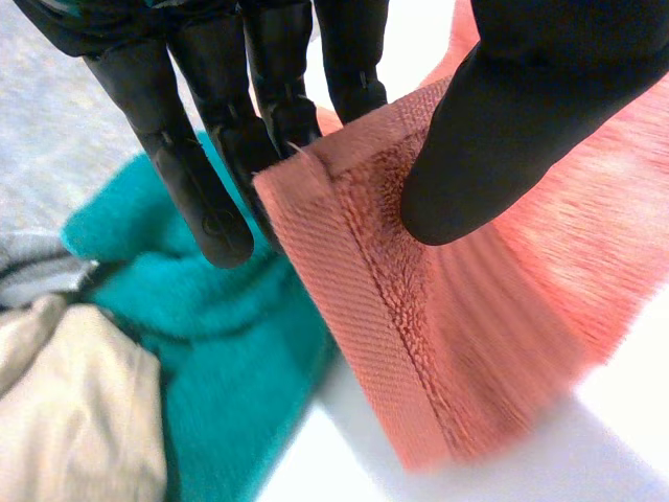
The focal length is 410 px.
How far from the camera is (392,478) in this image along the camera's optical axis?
16.7 centimetres

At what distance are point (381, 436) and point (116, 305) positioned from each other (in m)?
0.22

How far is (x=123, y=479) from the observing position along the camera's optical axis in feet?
0.64

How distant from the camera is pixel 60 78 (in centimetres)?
54.2

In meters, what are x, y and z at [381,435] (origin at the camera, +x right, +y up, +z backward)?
(0.020, -0.079, -0.178)

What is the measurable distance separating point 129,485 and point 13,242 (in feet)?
0.68

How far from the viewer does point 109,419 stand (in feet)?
0.70

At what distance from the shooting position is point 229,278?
8.91 inches

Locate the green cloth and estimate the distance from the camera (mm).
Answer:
(209, 345), 246 mm

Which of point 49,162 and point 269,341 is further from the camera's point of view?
point 49,162

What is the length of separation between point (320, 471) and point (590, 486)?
0.10 metres

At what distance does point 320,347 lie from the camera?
20.7 cm

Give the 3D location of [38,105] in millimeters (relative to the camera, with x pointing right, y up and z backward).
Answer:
(-398, 200, -544)

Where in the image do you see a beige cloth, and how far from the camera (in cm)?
[74,418], 21.4 cm

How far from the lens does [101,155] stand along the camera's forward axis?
60.2 cm

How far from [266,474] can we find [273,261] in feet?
0.35

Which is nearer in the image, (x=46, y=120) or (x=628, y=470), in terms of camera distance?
(x=628, y=470)

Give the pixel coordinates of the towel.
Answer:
[439,345]

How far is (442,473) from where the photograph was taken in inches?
6.24

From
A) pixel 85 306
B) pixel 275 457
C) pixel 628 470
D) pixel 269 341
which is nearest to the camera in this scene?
pixel 628 470
